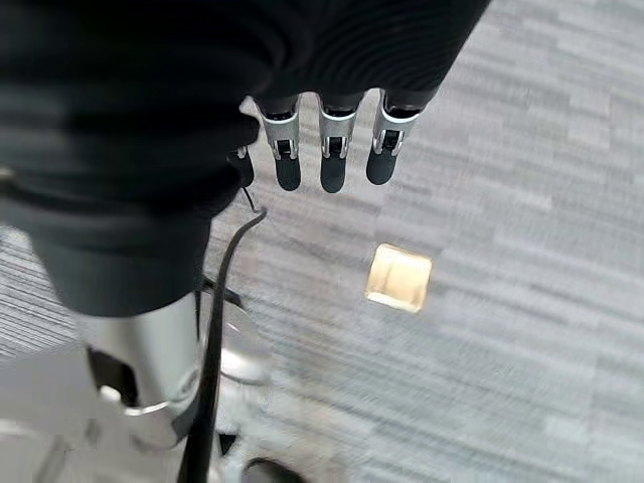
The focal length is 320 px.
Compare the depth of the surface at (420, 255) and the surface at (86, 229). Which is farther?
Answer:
surface at (420, 255)
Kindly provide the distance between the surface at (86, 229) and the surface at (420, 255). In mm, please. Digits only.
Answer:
615
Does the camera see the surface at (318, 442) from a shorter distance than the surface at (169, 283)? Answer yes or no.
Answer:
no
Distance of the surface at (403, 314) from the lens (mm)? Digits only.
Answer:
582
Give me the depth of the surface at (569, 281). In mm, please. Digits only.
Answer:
590
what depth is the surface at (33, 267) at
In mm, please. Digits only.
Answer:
574
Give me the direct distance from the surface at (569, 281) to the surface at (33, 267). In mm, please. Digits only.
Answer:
980
